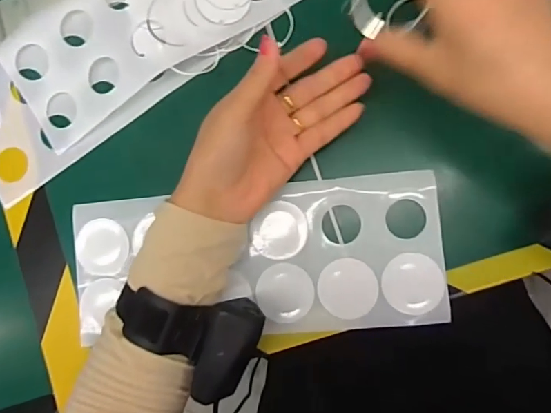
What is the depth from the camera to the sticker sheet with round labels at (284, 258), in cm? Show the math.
Opposite edges: (76, 279), (441, 246)
True size parallel to the image plane ≈ 27.6 cm
Size in pixels = √((441 - 76)² + (279 - 246)²) = 366 px
Focal length ≈ 460 px
Distance = focal length × true size / size in pixels = 460 × 27.6 / 366 = 34.7 cm
